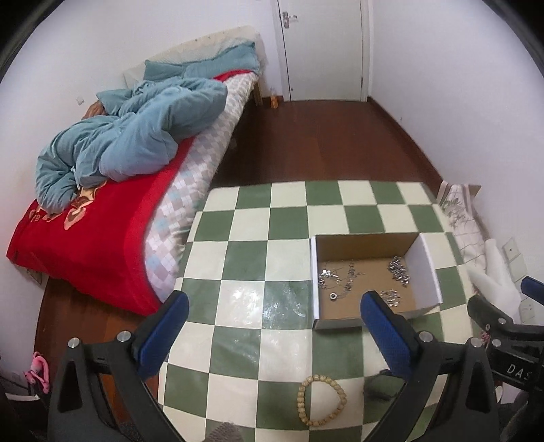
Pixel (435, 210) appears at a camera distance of 38.1 cm.
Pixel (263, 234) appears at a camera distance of 40.1 cm.
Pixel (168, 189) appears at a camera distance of 48.5 cm.
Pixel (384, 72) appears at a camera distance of 131.4 cm.
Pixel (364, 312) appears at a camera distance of 10.1 cm.
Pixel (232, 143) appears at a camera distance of 147.0 cm.
